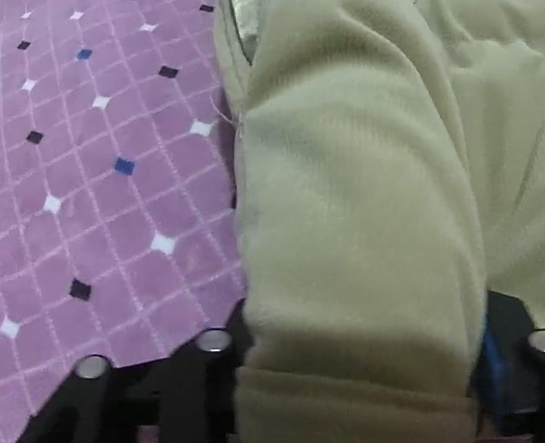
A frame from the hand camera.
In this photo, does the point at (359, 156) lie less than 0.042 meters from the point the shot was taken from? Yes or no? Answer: no
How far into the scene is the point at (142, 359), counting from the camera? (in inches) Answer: 4.5 inches
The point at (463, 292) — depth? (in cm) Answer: 7.9 centimeters
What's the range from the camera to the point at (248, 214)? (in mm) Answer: 96 millimeters
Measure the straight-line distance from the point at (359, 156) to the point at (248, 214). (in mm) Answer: 28 millimeters
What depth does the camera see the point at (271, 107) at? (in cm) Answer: 10.2 centimeters
